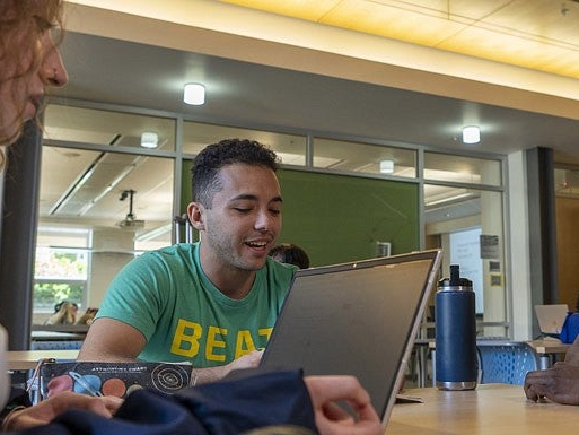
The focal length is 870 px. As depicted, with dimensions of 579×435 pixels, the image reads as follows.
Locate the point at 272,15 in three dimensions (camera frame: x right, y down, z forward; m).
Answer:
(-0.12, -1.59, 6.90)

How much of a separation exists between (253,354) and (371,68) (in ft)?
17.8

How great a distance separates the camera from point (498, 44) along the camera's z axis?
765 centimetres

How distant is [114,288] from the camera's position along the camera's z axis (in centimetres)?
201

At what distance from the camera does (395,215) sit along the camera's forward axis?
841cm

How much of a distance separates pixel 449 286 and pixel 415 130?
6610mm

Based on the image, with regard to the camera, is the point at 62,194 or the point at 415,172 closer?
the point at 62,194

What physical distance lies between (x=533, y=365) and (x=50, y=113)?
15.6 ft

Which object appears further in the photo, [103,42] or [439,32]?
[439,32]

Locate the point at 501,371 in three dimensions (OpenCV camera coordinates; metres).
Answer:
(0.94, 0.68, 3.80)

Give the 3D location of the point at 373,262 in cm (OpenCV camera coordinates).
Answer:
(11, 6, 116)

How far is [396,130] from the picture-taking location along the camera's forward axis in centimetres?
810

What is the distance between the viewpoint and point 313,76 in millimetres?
6467

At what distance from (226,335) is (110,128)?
17.9ft

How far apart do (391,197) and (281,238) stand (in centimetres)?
127

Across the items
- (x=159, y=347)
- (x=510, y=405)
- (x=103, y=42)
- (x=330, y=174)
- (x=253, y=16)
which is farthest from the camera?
(x=330, y=174)

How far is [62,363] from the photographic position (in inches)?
49.9

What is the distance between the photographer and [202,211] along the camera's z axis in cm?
219

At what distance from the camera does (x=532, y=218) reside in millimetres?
8834

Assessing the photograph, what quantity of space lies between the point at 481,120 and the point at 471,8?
1229mm

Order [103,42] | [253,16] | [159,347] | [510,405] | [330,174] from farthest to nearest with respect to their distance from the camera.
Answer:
[330,174] > [253,16] > [103,42] > [159,347] > [510,405]

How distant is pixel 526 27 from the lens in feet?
23.9

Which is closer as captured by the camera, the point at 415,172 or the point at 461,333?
the point at 461,333
